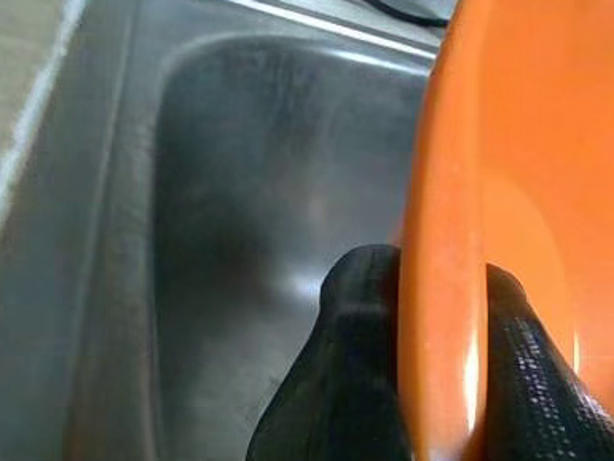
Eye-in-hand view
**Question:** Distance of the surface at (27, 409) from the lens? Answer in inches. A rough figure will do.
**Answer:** Depth: 5 in.

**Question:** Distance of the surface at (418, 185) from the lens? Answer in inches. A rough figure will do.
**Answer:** Depth: 3 in.

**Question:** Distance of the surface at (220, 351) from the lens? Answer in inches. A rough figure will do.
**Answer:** Depth: 14 in.

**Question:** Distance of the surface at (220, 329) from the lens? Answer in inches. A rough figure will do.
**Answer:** Depth: 14 in.

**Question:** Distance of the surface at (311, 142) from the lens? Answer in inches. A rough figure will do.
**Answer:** Depth: 15 in.

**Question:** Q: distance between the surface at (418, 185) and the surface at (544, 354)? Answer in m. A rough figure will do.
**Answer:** Roughly 0.02 m in a straight line.

